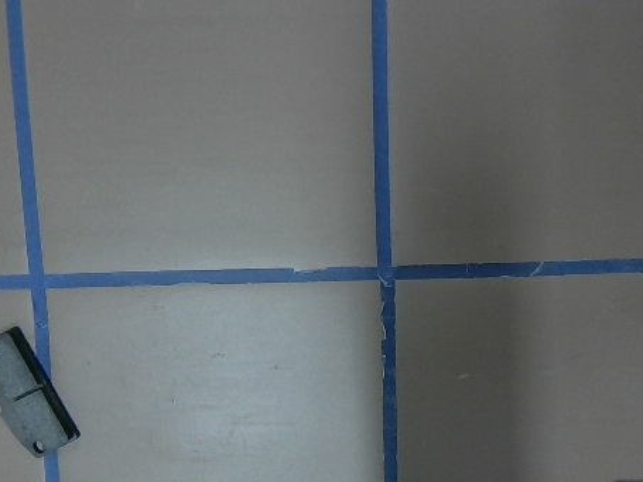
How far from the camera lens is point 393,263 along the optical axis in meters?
0.448

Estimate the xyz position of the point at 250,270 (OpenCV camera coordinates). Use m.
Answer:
(-0.048, 0.021, 0.454)

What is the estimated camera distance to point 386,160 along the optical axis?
0.443 metres

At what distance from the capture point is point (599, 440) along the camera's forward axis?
0.449 meters

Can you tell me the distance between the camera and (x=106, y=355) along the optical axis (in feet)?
1.521

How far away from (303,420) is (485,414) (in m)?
0.128

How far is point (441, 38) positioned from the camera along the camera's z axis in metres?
0.435

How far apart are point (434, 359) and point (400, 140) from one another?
0.153 meters

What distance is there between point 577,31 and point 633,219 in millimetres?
131

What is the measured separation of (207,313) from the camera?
1.501 ft

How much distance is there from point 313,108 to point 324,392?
0.642 ft

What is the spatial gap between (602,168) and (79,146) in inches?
13.90

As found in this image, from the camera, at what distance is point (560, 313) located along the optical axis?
17.47 inches

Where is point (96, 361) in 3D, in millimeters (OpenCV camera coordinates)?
(-157, 84, 464)

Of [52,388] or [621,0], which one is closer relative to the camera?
[621,0]

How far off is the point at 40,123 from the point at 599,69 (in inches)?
14.80

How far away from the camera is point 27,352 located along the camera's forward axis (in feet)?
1.511

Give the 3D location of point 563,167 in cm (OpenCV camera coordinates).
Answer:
(16.3, -5.0, 43.7)

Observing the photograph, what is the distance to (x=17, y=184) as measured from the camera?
1.502ft
